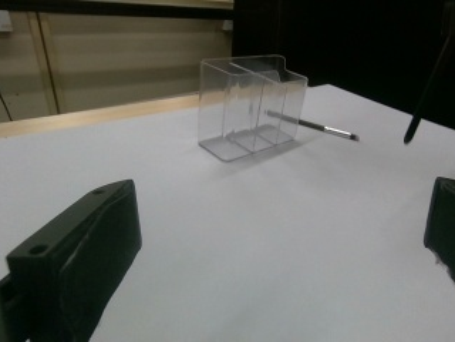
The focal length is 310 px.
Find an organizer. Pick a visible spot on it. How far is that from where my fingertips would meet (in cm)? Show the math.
Where the fingertips would meet: pixel (278, 192), depth ≈ 11.4 cm
Organizer: pixel (252, 91), depth ≈ 32.4 cm
Forward = object depth - fingertip depth = 32.4 - 11.4 = 21.0 cm
Right of the fingertips ≈ -0.9 cm
Down from the fingertips ≈ -9.1 cm
Total distance = √(forward² + right² + down²) = √(21.0² + (-0.9)² + (-9.1)²) = 22.9 cm
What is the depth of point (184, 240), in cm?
24.1
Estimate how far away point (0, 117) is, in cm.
119.3
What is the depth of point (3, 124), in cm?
40.3
